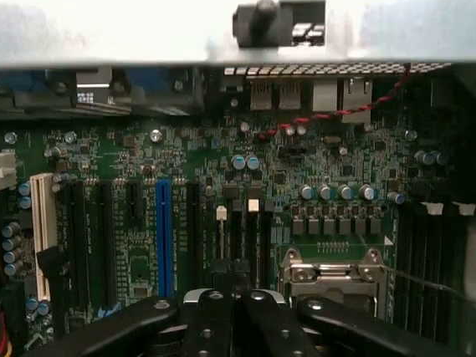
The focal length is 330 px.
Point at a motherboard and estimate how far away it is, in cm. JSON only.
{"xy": [149, 200], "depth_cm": 22.8}
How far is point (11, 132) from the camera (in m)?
0.23
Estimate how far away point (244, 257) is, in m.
0.23
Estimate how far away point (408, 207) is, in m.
0.21
